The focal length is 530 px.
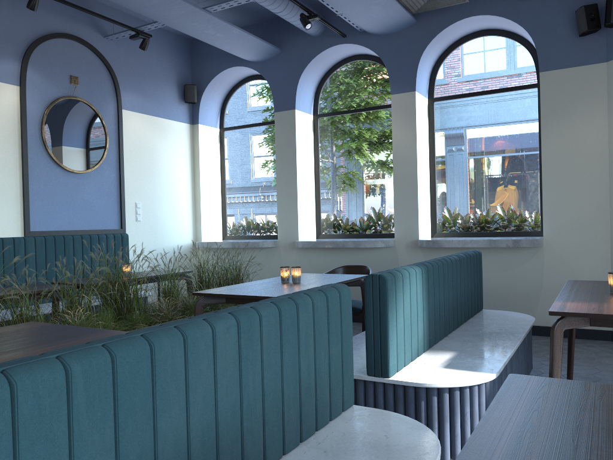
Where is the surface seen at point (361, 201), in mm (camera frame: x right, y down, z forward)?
(715, -371, 6926)

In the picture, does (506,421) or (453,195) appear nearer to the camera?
(506,421)

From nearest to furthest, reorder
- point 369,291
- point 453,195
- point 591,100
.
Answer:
1. point 369,291
2. point 591,100
3. point 453,195

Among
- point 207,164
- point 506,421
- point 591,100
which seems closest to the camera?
point 506,421

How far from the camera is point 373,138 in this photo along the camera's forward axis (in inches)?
269

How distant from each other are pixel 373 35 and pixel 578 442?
5.89m

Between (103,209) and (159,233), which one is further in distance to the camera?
(159,233)

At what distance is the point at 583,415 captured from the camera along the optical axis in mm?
1182

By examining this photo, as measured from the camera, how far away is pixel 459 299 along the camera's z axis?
12.2ft

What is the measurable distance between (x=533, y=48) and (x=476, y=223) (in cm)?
202

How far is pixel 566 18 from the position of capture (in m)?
5.26

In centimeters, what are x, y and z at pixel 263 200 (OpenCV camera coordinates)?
(-62, -42, 768)

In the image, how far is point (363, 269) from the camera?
202 inches

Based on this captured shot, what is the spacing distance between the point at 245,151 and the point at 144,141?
154 centimetres

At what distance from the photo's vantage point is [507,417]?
1188 millimetres

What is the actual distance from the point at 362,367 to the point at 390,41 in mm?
4531

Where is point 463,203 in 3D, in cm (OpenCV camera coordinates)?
(185, -31, 628)

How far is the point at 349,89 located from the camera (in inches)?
275

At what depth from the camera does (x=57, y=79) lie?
19.0 feet

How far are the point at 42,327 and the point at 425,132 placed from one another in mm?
4953

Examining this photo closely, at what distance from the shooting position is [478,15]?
5.68 metres

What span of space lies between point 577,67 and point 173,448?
5.38 meters

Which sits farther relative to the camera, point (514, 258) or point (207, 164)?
point (207, 164)
